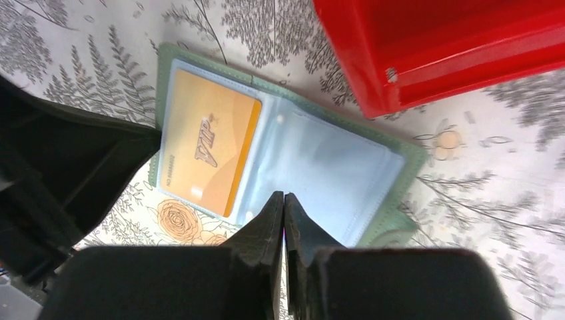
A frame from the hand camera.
Which direction, right or left, would you tug the sage-green card holder located at (389, 228) to get it nearer the middle of the image?
Left.
If I draw an arrow from the yellow-tan card located at (212, 113) to the gripper, does it point right or left?
Right.
